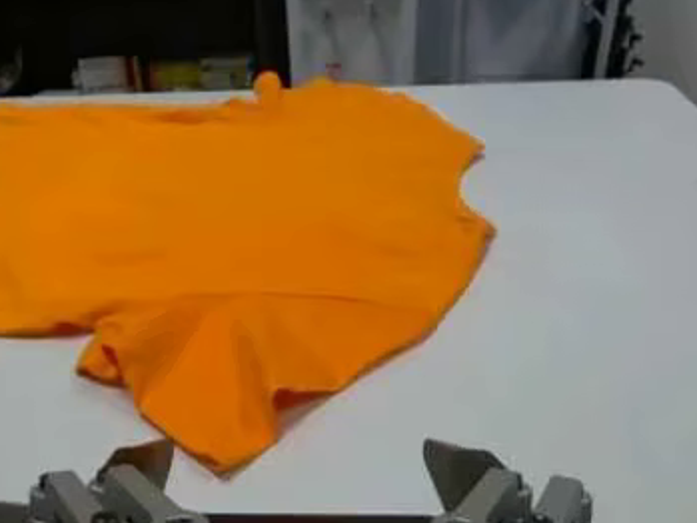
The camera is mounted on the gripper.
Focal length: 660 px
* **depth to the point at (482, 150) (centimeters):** 60
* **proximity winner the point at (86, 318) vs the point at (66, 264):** point at (86, 318)
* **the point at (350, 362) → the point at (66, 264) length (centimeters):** 22
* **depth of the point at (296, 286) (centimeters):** 41
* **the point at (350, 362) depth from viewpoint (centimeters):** 35
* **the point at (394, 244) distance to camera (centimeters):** 46
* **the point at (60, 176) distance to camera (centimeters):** 57
